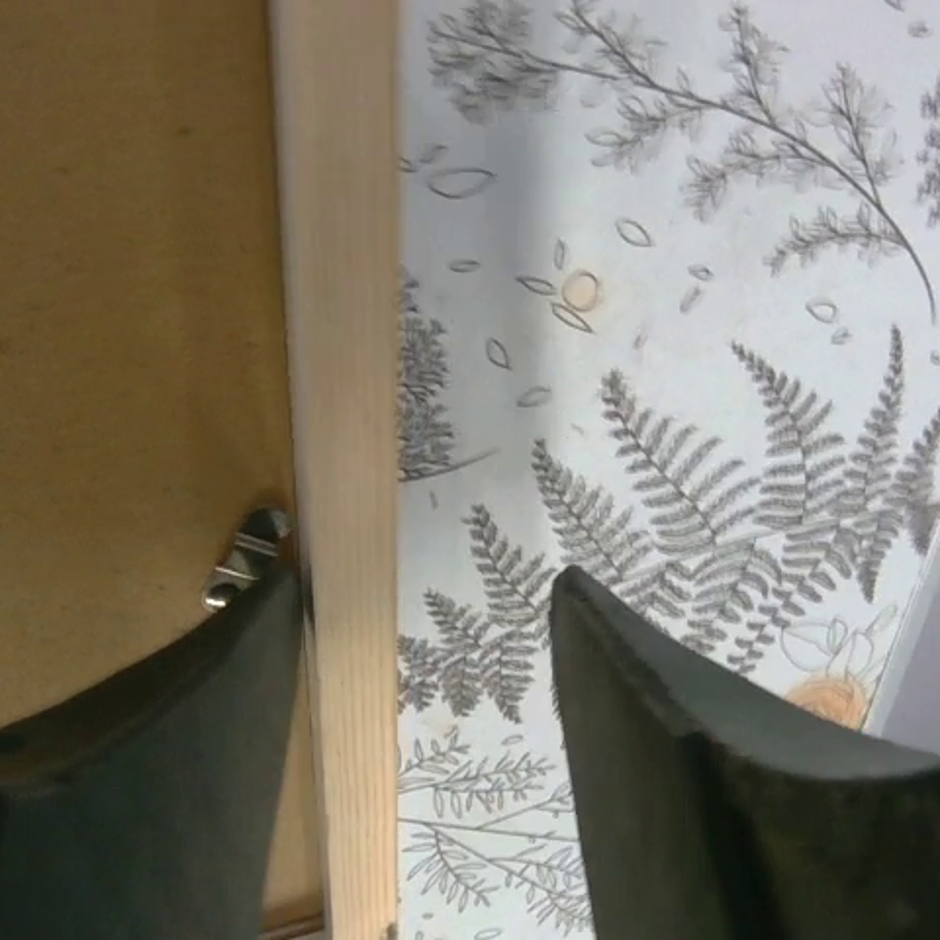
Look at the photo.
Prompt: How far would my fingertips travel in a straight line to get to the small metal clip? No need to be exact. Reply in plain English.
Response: Measured at the fingertips, my distance to the small metal clip is 0.03 meters.

